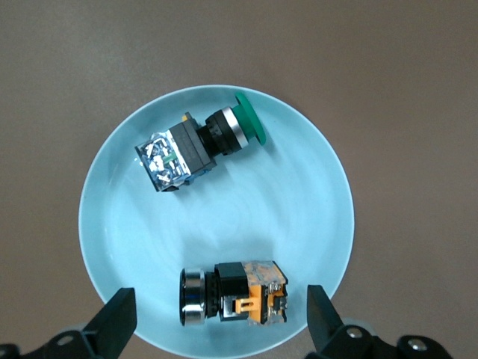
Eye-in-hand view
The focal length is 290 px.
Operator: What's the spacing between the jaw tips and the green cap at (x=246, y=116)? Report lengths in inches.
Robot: ~4.3 inches
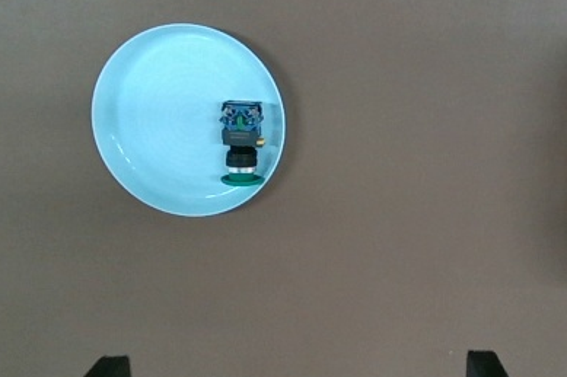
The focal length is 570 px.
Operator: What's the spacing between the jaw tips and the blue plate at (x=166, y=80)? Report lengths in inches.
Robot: ~16.6 inches
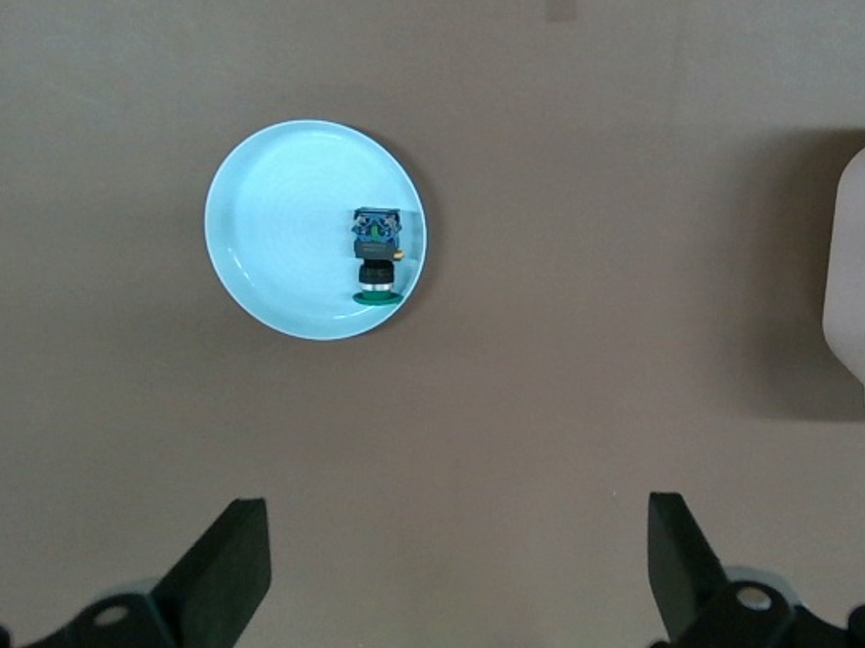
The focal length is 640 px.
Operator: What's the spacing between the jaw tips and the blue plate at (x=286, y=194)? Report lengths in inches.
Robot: ~16.7 inches
